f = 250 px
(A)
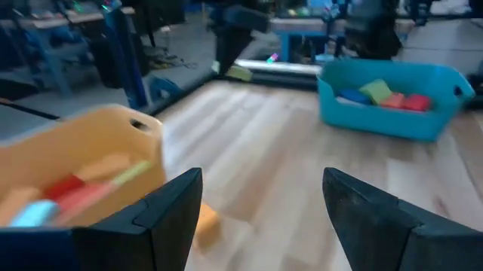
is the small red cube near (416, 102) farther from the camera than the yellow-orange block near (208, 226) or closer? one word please farther
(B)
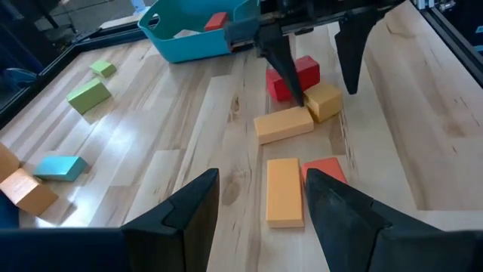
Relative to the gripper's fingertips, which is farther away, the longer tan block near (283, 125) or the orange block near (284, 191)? longer tan block
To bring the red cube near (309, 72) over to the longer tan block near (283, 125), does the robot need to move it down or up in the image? down
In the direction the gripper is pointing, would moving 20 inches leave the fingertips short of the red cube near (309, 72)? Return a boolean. False
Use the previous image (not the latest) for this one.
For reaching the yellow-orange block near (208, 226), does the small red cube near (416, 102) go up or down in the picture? down
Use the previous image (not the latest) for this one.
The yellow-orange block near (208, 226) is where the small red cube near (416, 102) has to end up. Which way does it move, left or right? left
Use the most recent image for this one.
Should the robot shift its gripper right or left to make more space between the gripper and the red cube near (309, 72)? left
